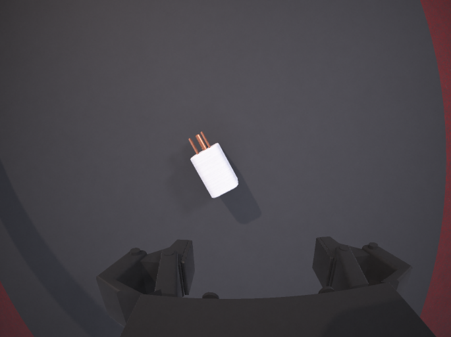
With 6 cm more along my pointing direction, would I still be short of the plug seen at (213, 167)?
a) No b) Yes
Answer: b)
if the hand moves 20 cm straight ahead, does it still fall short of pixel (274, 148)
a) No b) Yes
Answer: a)
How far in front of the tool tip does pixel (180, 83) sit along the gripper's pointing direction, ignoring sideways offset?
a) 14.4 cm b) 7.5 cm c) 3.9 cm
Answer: a)
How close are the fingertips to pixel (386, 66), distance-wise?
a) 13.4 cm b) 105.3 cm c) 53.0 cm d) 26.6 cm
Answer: d)
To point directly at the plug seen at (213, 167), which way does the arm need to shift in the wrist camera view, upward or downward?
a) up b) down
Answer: a)
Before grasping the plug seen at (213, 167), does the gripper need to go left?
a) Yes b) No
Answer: a)
